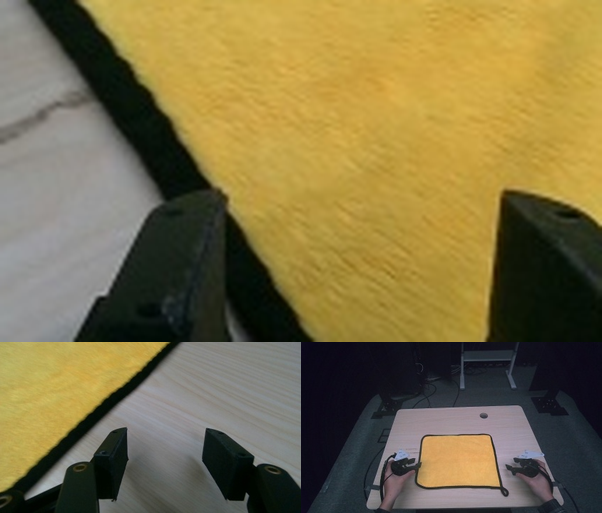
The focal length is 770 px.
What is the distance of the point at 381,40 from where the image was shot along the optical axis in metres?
0.185

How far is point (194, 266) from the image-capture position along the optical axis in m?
0.082

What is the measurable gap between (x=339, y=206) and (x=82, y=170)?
5.4 cm

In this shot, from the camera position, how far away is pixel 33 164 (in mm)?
158

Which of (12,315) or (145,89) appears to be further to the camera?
(145,89)

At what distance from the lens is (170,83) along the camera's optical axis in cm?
17.3

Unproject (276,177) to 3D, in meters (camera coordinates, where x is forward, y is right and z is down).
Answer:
(0.161, -0.005, 0.002)

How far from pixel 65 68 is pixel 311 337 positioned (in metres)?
0.083

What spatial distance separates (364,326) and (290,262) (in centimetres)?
1.9

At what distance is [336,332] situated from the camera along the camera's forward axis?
14.3cm

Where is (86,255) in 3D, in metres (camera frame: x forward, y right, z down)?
(0.148, -0.042, 0.017)

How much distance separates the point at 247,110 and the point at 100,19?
0.044 meters

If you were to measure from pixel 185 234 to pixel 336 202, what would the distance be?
0.238ft

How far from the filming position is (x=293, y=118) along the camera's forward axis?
0.170m

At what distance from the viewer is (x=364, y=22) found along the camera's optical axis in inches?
7.39

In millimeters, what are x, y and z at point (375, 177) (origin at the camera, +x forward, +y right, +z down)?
(163, 16, 2)

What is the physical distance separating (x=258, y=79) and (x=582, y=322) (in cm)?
11.1

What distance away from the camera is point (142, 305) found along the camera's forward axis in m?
0.074

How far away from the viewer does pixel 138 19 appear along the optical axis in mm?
182
